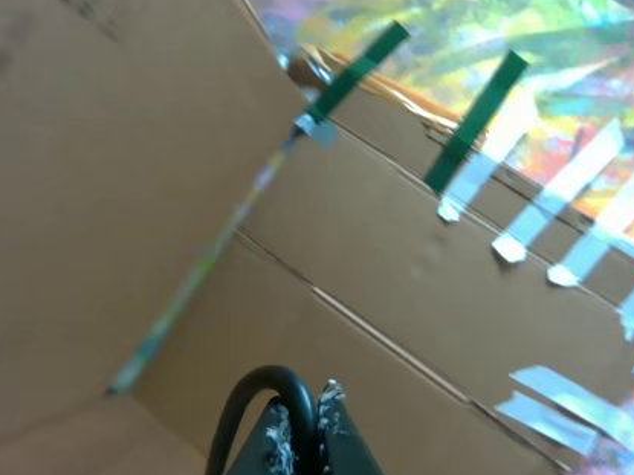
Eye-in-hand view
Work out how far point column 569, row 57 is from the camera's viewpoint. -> Approx. 0.979 meters
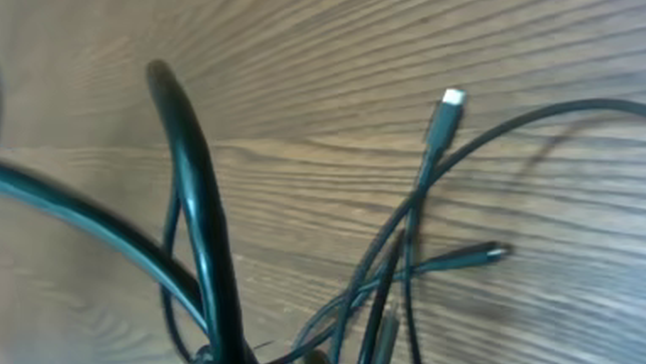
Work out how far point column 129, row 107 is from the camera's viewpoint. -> Approx. 0.539 meters
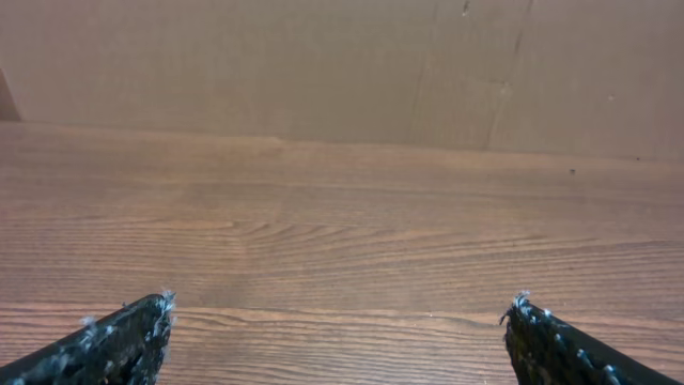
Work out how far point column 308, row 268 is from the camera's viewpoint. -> Approx. 0.342 meters
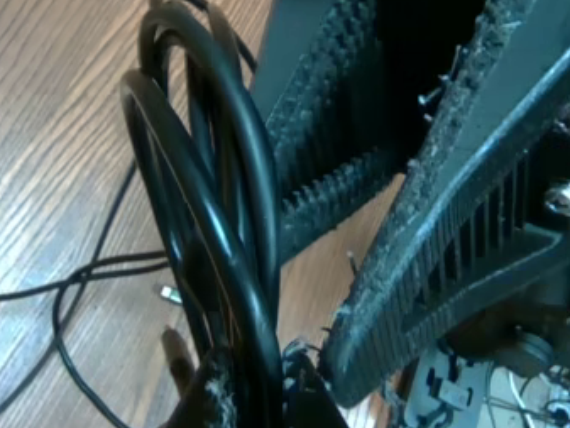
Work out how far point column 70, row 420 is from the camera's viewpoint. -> Approx. 0.391 meters
